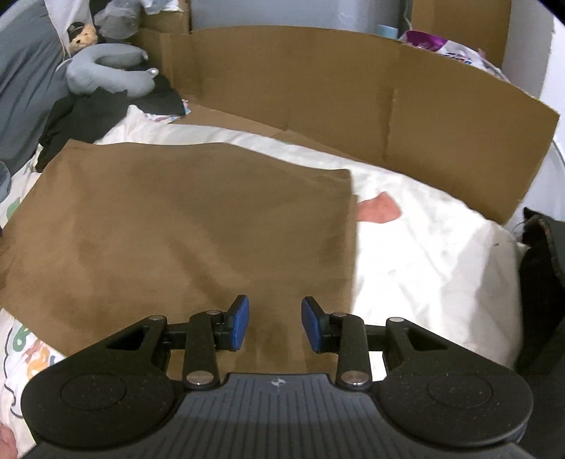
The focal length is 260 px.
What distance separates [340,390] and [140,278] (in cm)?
23.9

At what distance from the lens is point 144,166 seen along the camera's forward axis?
14.26 inches

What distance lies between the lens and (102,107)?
42.9 centimetres

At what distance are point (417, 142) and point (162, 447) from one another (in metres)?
0.414

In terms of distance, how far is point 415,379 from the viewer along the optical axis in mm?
50

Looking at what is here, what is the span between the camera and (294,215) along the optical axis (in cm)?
28.5

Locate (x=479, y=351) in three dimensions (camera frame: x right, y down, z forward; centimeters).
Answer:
(19.1, 10.6, 17.1)

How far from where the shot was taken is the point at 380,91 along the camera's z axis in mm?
320

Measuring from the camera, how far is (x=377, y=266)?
0.249 metres

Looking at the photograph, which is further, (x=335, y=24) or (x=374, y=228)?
(x=335, y=24)

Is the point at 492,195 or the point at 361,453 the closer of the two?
the point at 361,453

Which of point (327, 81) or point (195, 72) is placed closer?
point (327, 81)

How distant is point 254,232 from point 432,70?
307 mm

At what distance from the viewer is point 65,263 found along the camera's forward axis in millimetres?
244

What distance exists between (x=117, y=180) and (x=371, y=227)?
1.220 ft

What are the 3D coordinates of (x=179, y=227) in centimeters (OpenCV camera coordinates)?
(-10.8, -1.2, 27.9)

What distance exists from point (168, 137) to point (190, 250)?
30.2 centimetres

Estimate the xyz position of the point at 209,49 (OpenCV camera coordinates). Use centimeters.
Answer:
(-15.8, -45.3, 49.2)

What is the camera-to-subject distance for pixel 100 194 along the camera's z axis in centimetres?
32.9

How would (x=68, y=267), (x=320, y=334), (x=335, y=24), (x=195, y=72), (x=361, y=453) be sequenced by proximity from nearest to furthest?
(x=361, y=453) → (x=320, y=334) → (x=68, y=267) → (x=335, y=24) → (x=195, y=72)

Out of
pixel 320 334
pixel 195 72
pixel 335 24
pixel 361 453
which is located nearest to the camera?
pixel 361 453

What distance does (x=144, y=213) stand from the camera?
299mm

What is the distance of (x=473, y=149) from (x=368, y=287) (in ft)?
0.822
